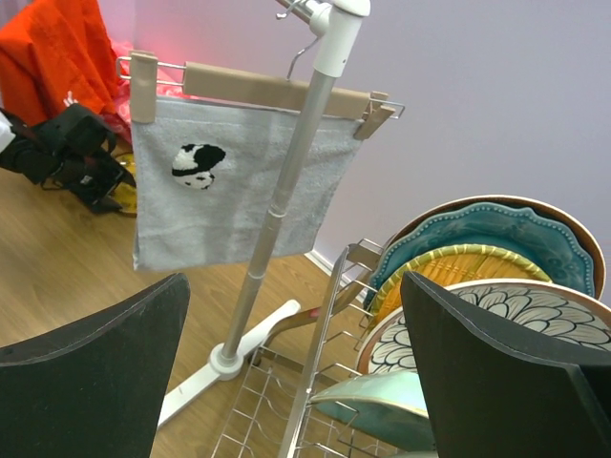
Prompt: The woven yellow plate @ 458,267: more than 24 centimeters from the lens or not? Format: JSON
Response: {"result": true}

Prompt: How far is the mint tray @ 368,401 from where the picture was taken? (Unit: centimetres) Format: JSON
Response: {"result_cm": 20.4}

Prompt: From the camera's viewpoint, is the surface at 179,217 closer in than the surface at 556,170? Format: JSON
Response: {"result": true}

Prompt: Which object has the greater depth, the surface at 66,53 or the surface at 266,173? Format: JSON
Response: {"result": "surface at 66,53"}

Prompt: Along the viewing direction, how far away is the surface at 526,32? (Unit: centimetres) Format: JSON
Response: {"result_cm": 50.0}

